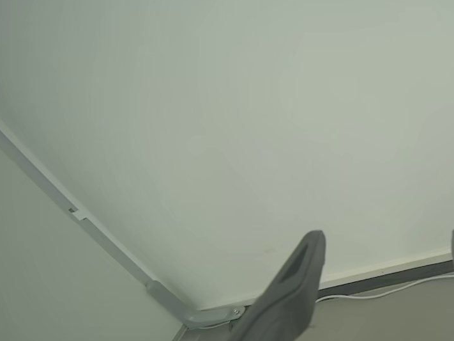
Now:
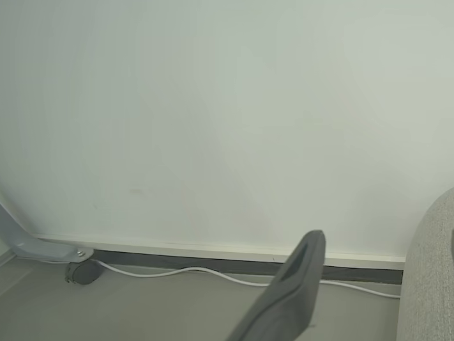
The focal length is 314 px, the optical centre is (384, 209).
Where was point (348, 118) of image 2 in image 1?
[417, 145]
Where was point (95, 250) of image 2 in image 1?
[245, 306]
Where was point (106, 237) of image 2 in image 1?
[252, 294]
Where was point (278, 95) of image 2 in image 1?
[363, 146]
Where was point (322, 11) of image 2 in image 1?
[383, 80]
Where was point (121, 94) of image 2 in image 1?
[252, 182]
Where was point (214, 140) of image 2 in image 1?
[323, 193]
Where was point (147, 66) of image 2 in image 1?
[269, 156]
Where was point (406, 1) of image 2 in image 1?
[440, 52]
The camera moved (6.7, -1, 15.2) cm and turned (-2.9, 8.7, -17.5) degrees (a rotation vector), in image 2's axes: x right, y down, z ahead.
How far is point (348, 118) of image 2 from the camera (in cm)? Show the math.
In image 1: (417, 145)
Lens distortion: small
Corrected for the turn = (417, 145) rotated by (2.9, -8.7, 17.5) degrees = (390, 135)
Disparity in x = 390 - 348 = 42 px
Pixels from centre = 390 - 384 = 6 px
Depth = (focal length × move right - pixels from centre × move ahead) / disparity = (314 × 6.7 - 6 × 15.2) / 42 = (2103.8 - 91.2) / 42 = 2012.6 / 42 = 47.9 cm
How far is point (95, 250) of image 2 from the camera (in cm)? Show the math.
In image 1: (245, 306)
Lens distortion: too large to triangulate
Depth by eye ≈ 73.0 cm
